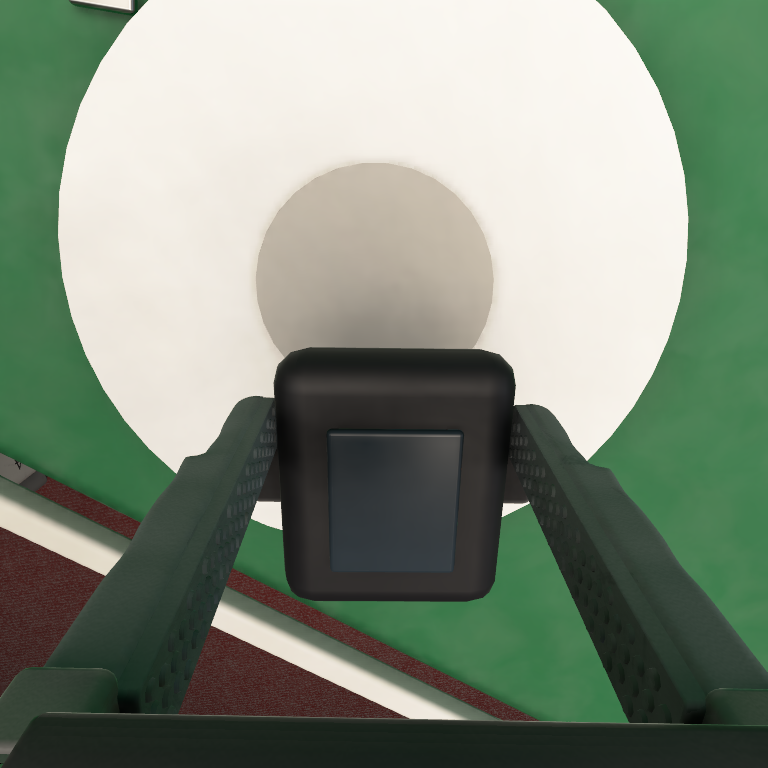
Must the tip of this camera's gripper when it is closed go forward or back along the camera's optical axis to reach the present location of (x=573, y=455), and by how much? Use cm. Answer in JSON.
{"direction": "back", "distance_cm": 3.3}

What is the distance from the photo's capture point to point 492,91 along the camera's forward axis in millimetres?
223

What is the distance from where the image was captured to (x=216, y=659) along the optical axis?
1.344 meters

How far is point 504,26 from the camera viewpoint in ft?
0.706

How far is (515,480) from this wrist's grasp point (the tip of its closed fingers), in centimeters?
4.4

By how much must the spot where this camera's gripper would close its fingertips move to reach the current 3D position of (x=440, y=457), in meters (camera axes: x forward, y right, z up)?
(-0.014, 0.013, -0.008)

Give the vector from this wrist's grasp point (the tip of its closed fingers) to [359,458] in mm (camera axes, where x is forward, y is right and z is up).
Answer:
(-14, -10, -8)

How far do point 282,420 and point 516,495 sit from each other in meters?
0.079

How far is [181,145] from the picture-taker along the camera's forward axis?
0.229 m

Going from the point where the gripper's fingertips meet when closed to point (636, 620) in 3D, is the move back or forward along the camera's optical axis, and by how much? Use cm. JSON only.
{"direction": "back", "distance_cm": 8.1}

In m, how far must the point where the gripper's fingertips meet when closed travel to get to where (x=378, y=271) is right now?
0.100

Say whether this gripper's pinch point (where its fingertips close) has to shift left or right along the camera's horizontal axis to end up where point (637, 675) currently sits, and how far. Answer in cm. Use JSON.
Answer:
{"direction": "right", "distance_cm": 3.5}

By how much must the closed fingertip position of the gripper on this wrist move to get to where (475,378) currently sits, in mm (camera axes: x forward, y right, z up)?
(-17, 22, 14)

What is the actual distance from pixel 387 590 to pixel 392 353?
0.076 metres

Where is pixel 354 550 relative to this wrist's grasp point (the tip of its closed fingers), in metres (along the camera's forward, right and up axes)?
(-0.003, -0.012, -0.037)

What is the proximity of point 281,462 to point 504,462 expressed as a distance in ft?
0.214

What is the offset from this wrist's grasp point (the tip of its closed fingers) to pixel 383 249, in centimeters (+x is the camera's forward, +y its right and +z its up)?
(7.5, -0.3, 7.1)

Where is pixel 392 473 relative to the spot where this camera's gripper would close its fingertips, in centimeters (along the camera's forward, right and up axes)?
(-1.2, -0.1, -1.2)

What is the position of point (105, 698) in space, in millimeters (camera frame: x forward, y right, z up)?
(68, -34, -39)

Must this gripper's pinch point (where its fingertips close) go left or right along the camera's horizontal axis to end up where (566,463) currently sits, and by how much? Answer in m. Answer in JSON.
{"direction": "right", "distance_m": 0.040}
